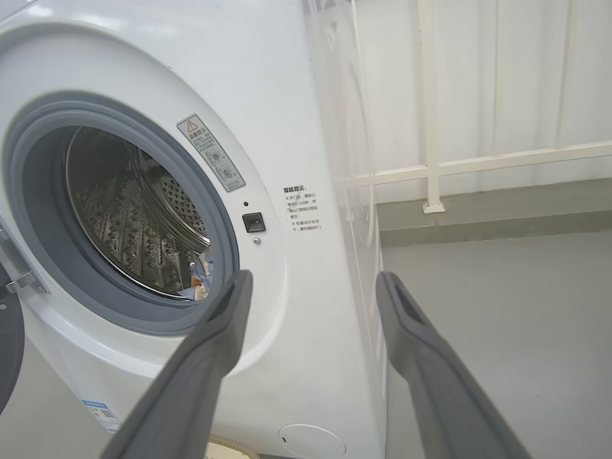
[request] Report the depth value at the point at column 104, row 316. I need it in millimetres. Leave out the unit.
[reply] 469
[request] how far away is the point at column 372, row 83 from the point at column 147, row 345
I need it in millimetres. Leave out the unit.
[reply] 907
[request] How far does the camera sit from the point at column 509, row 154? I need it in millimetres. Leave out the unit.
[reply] 963
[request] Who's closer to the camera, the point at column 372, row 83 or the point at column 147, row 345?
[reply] point at column 147, row 345
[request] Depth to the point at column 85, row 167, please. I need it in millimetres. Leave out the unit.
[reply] 503
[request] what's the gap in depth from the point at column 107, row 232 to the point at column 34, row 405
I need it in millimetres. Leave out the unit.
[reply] 206
